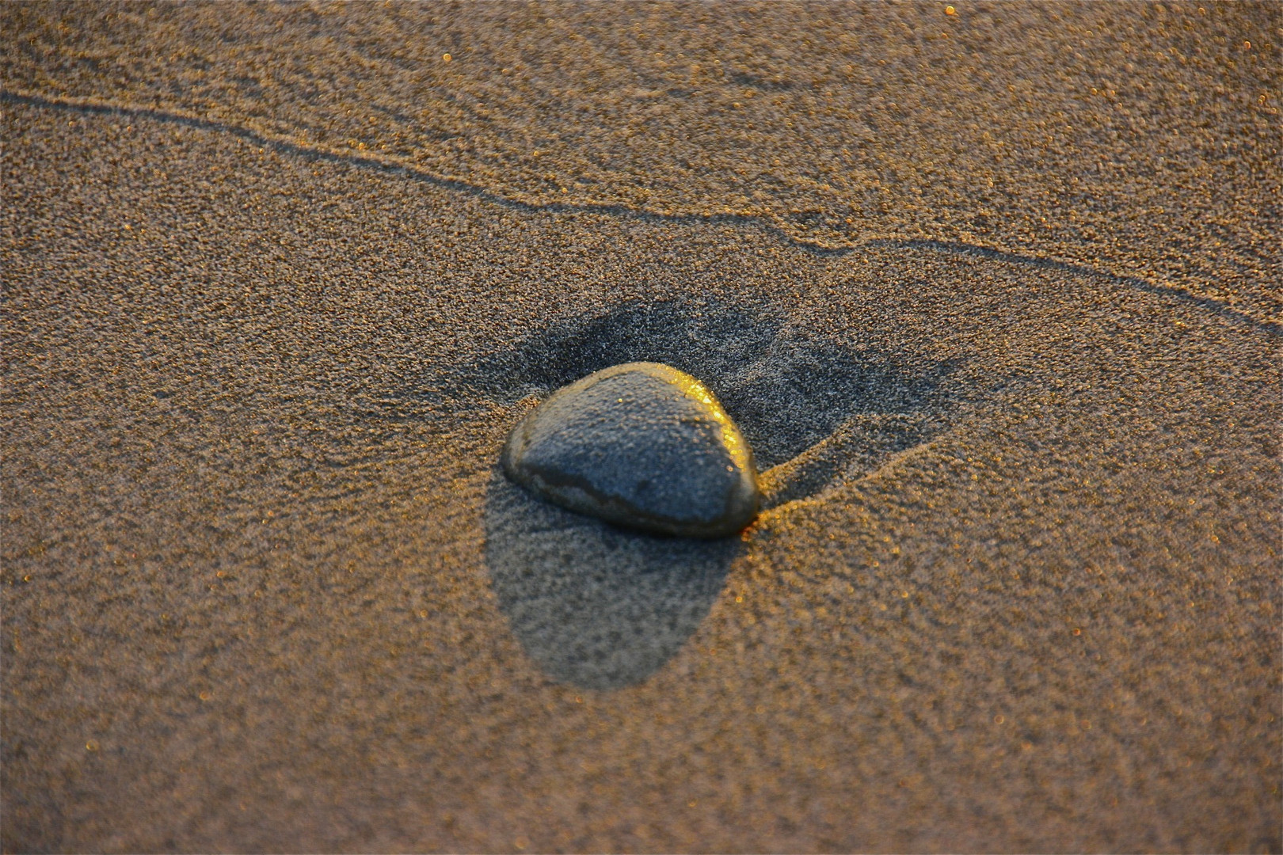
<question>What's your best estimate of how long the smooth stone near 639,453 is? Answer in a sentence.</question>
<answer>In real life, the smooth stone near 639,453 is about 46 millimeters long.</answer>
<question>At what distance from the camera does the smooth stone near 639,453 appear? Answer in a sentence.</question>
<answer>From the viewpoint of this photo, the smooth stone near 639,453 is 237 millimeters away.</answer>
